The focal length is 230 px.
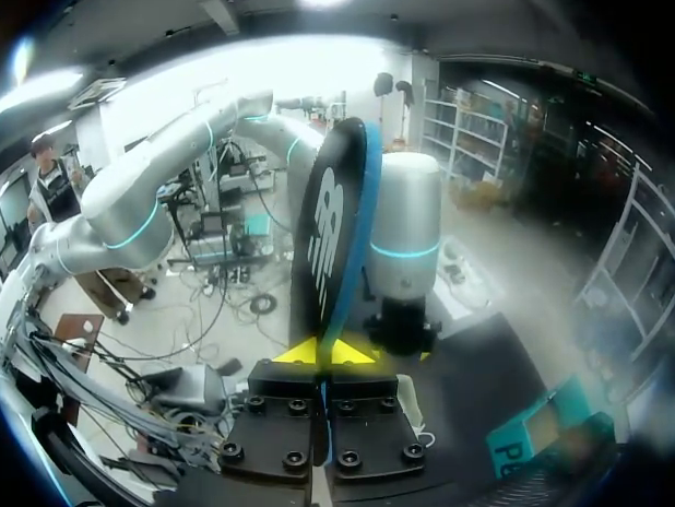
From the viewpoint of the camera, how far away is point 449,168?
152.25 inches

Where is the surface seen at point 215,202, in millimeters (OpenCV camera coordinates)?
(-1147, -484, 1929)

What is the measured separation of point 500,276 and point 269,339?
2291mm

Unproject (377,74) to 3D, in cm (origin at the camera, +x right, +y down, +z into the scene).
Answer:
(83.8, -353.7, 352.3)

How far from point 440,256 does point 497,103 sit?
3.370 metres

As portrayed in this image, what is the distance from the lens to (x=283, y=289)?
1770 millimetres

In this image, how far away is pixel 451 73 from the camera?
3.415 m

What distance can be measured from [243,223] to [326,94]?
4.903ft

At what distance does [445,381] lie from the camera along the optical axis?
1.682ft

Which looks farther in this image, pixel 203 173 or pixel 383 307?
pixel 203 173

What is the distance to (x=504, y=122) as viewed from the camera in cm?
224.9

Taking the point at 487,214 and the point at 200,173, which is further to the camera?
the point at 487,214

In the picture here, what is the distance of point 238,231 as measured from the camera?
82.17 inches

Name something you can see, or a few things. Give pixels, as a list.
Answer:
- shoebox (529,443)
- insole (331,223)

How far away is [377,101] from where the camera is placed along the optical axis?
3884 mm

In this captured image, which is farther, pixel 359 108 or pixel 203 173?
pixel 359 108

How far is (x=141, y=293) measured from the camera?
1.563 m

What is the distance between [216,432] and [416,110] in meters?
5.733
